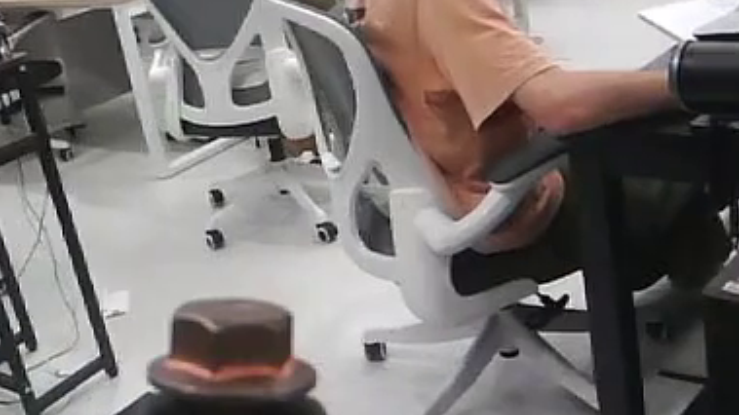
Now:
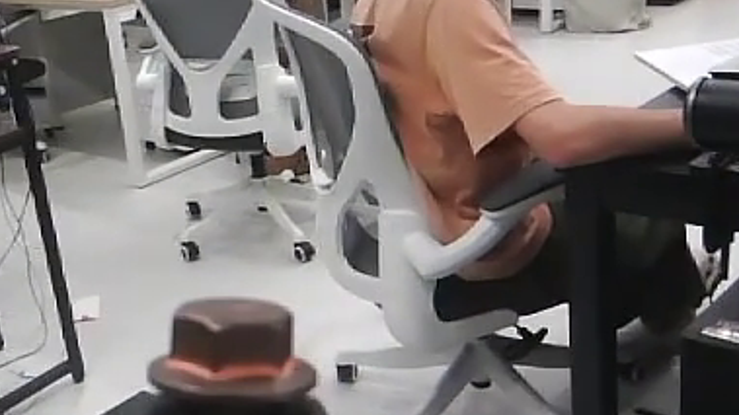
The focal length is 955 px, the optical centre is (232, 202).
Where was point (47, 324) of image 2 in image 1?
[78, 322]
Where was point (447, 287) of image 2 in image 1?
[463, 261]
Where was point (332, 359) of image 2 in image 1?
[359, 338]
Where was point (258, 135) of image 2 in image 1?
[272, 120]
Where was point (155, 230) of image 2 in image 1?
[179, 221]
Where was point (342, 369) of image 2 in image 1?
[370, 347]
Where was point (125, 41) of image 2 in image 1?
[137, 36]
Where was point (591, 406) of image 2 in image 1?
[614, 372]
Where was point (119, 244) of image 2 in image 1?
[145, 238]
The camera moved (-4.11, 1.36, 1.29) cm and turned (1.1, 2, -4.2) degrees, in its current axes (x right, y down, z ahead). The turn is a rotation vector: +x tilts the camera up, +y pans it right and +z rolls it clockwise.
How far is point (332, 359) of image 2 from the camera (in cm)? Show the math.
Same point in image 1: (359, 338)
Lens distortion: small
Without the rotation = (359, 338) rotated by (-1.1, -2, 4.2) degrees = (315, 364)
Shift in x = 315 - 332 = -17 px
Pixels from centre = 315 - 232 = 83 px
Depth = (focal length × move right - pixels from centre × move ahead) / shift = (955 × (-4.11) - 83 × 1.29) / (-17) = (-3925.05 - 107.07) / (-17) = -4032.12 / (-17) = 237.2 cm
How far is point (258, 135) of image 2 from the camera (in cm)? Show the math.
Same point in image 1: (272, 120)
Lens distortion: small
Without the rotation = (272, 120) rotated by (-1.1, -2, 4.2) degrees = (244, 140)
Shift in x = 244 - 258 = -14 px
Pixels from centre = 244 - 232 = 12 px
Depth = (focal length × move right - pixels from centre × move ahead) / shift = (955 × (-4.11) - 12 × 1.29) / (-14) = (-3925.05 - 15.48) / (-14) = -3940.53 / (-14) = 281.5 cm
